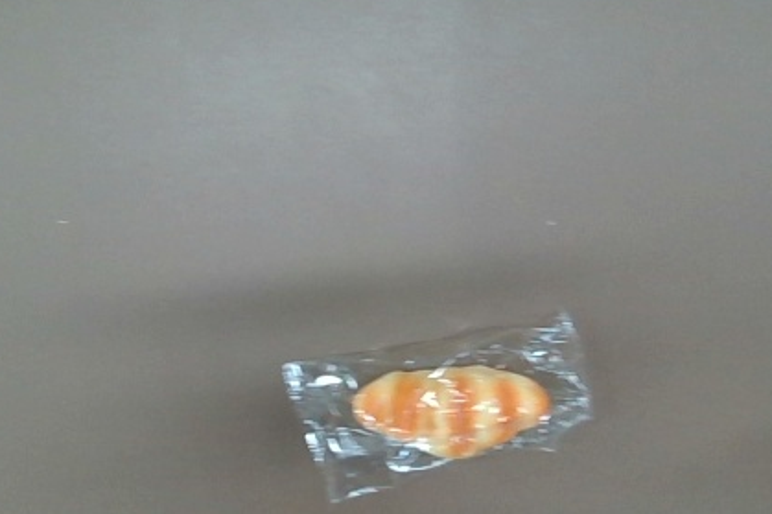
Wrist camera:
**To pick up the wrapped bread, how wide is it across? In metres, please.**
roughly 0.081 m

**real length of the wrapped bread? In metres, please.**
roughly 0.199 m

